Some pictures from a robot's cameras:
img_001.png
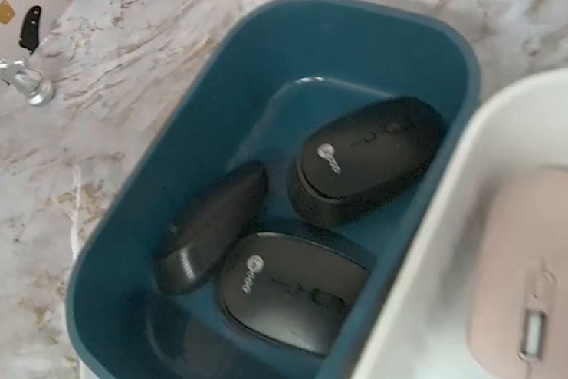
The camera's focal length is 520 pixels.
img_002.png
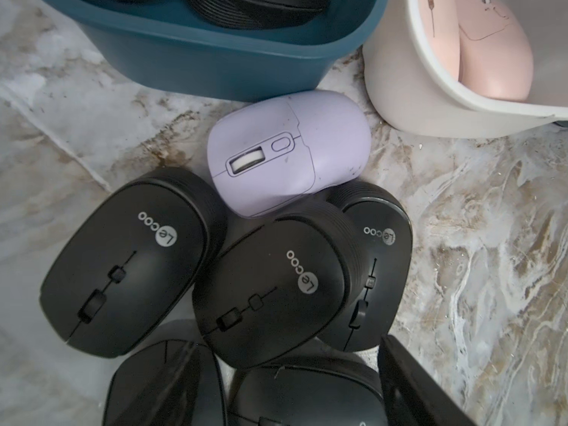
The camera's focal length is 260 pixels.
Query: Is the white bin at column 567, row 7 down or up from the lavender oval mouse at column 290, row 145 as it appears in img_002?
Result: up
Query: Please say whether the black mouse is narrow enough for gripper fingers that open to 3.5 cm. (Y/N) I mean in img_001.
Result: N.
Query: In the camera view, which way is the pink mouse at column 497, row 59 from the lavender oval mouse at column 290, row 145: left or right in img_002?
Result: right
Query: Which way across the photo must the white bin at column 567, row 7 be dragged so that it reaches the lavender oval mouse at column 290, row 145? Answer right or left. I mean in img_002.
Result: left
